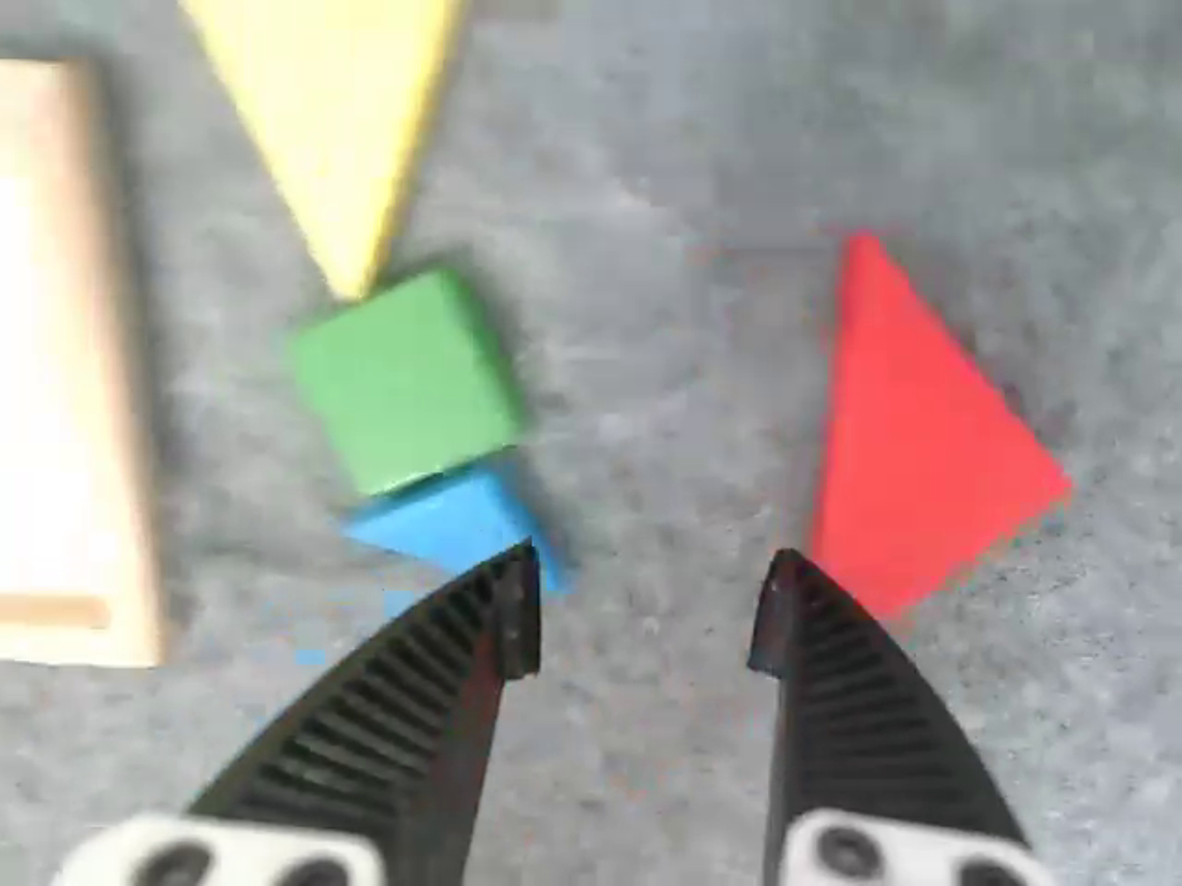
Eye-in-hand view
Suppose a hand passes sideways just in front of the lens, blocking the green square later than the red triangle at column 937, row 471. From which side, left or right, did it enter?
=> right
If the arm on the image's left takes whichever of the two is further left, which does it take, the red triangle at column 937, row 471 or the green square?
=> the green square
Suppose the image is cut down the middle and the two halves trade places. Would the yellow triangle at column 329, row 82 then sit in the right-hand half?
=> yes
